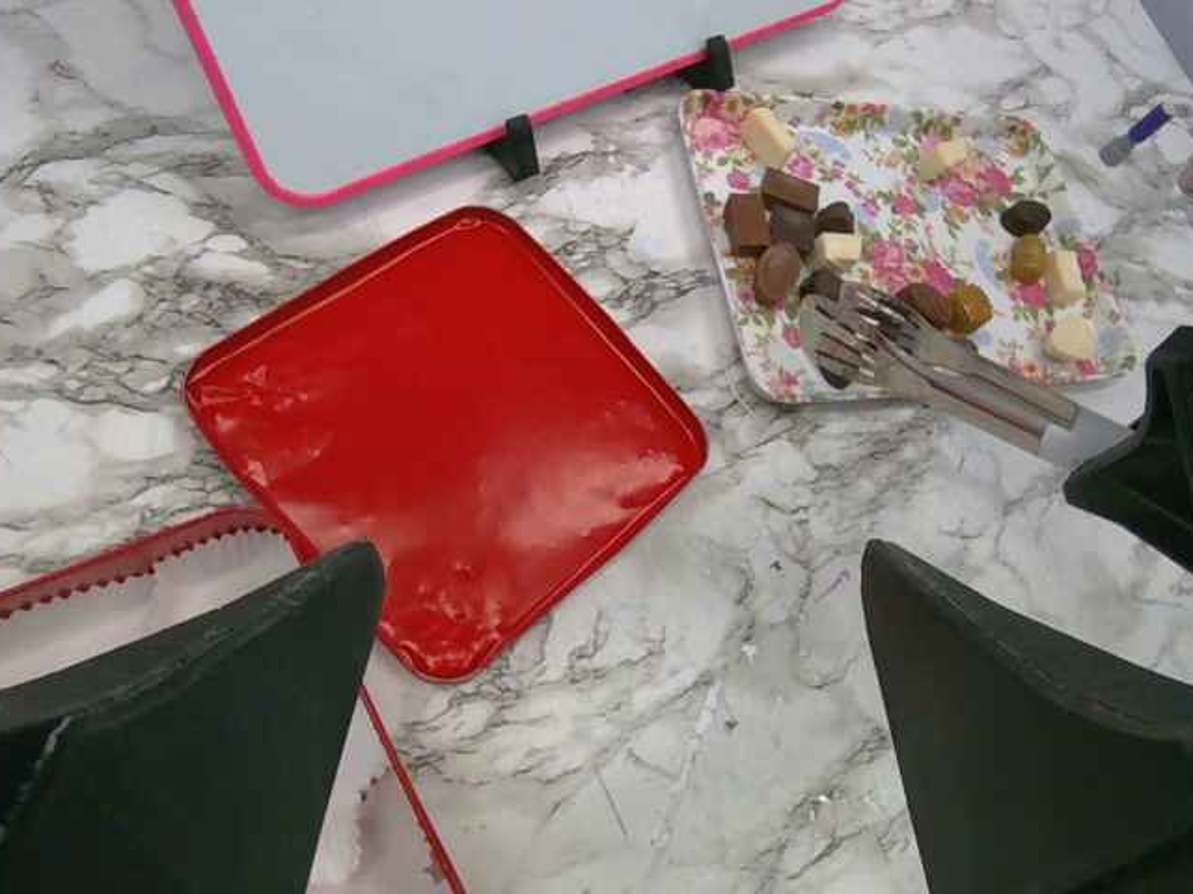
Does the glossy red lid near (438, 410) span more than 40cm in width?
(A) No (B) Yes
A
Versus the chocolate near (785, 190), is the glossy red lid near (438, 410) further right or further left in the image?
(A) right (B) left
B
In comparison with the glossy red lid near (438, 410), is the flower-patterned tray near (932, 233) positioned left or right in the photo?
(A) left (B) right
B
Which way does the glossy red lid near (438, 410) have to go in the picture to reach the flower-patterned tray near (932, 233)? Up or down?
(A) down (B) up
B
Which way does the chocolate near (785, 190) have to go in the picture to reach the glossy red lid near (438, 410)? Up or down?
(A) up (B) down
B
